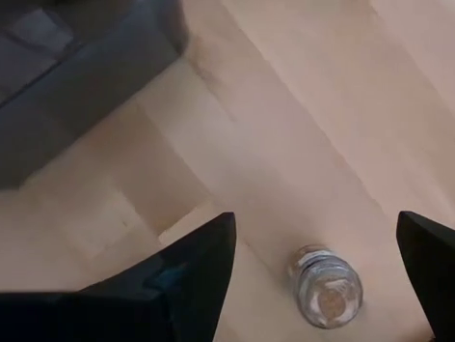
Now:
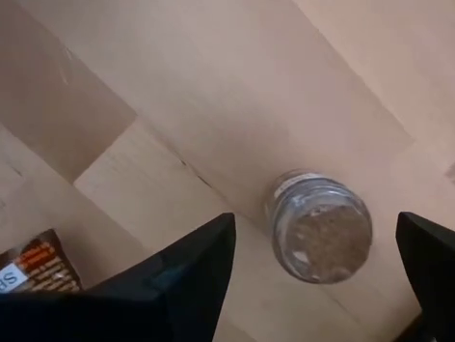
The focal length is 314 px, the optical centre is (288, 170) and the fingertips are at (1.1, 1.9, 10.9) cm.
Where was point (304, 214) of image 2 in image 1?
[319, 281]
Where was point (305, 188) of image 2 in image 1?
[321, 262]
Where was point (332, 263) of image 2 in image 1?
[334, 314]
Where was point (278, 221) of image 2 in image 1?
[301, 284]
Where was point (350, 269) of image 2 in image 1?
[347, 318]
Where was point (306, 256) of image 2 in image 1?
[318, 308]
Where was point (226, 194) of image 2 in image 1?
[263, 258]
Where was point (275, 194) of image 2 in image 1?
[299, 262]
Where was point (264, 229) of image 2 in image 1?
[290, 288]
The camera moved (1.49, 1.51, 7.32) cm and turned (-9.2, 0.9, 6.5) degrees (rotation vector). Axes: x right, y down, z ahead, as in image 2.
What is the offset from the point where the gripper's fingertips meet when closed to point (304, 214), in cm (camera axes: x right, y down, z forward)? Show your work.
Same point in image 1: (319, 281)
Lens distortion: small
With the camera's turn undone = (319, 281) rotated by (9.2, -0.9, -6.5) degrees = (322, 223)
Shift in x = 322 - 304 = 18 px
Pixels from centre = 322 - 288 = 34 px
Depth = (focal length * move right - pixels from centre * move ahead) / shift = (314 * 1.49 - 34 * 7.32) / 18 = (467.86 - 248.88) / 18 = 218.98 / 18 = 12.2 cm
Right of the camera = (x - centre x) * depth / focal length = (304 - 288) * 12.2 / 314 = 0.6 cm
Down from the camera = (y - centre y) * depth / focal length = (214 - 170) * 12.2 / 314 = 1.7 cm
Offset = (right, down, depth) - fingertips = (0.6, 1.7, 12.2) - (1.1, 1.9, 10.9) = (-0.5, -0.2, 1.3) cm
Between the fingers? maybe
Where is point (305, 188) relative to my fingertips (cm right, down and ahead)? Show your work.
Same point in image 1: (321, 262)
Lens distortion: small
With the camera's turn undone = (321, 262) rotated by (9.2, -0.9, -6.5) degrees = (322, 205)
Shift in x = 322 - 305 = 17 px
Pixels from centre = 322 - 288 = 34 px
Depth = (focal length * move right - pixels from centre * move ahead) / shift = (314 * 1.49 - 34 * 7.32) / 17 = (467.86 - 248.88) / 17 = 218.98 / 17 = 12.9 cm
Right of the camera = (x - centre x) * depth / focal length = (305 - 288) * 12.9 / 314 = 0.7 cm
Down from the camera = (y - centre y) * depth / focal length = (188 - 170) * 12.9 / 314 = 0.7 cm
Offset = (right, down, depth) - fingertips = (0.7, 0.7, 12.9) - (1.1, 1.9, 10.9) = (-0.4, -1.2, 2.0) cm
Between the fingers? no
